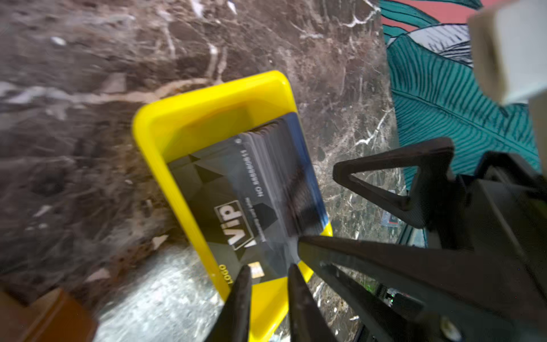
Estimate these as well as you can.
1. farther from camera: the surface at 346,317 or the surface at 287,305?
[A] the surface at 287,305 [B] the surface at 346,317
B
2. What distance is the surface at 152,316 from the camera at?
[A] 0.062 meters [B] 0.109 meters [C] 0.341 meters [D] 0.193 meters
B
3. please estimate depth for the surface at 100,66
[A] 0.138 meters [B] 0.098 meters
B
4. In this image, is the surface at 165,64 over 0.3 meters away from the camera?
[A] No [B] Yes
A
